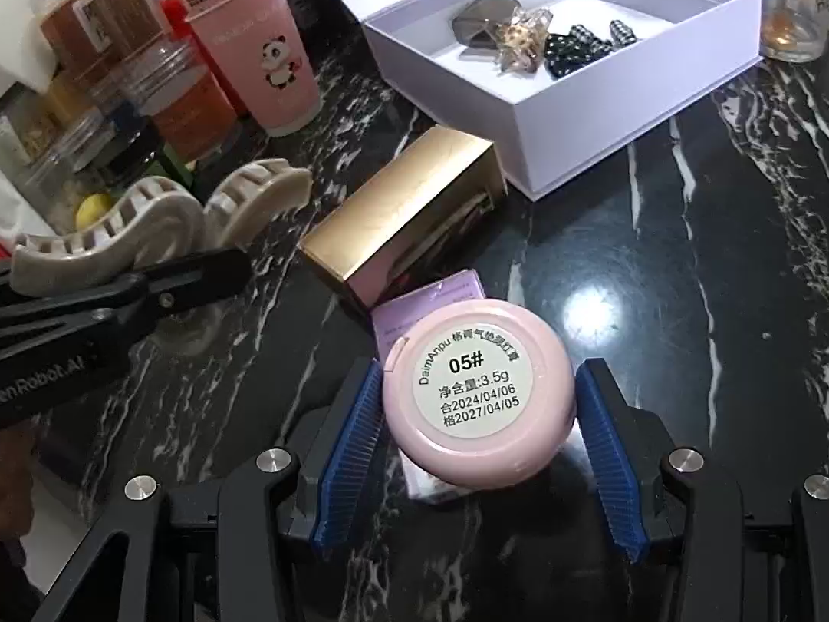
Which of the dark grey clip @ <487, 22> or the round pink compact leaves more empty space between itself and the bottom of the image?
the dark grey clip
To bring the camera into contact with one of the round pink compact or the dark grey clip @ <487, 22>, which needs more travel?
the dark grey clip
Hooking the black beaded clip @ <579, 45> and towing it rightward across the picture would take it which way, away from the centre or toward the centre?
away from the centre
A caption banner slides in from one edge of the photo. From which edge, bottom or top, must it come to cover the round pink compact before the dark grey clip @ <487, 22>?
bottom
